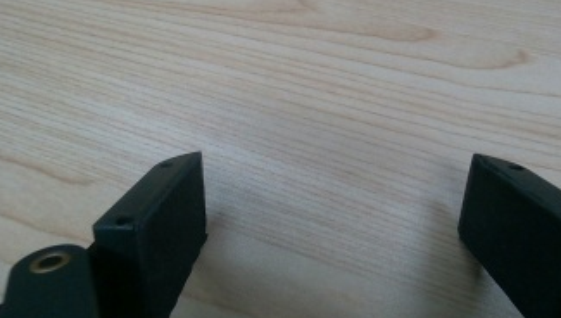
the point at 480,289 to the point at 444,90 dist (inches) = 2.6
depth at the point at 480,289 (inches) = 3.7
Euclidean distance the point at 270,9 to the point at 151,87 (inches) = 2.2
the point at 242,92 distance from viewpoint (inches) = 5.0
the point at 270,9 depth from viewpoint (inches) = 5.8
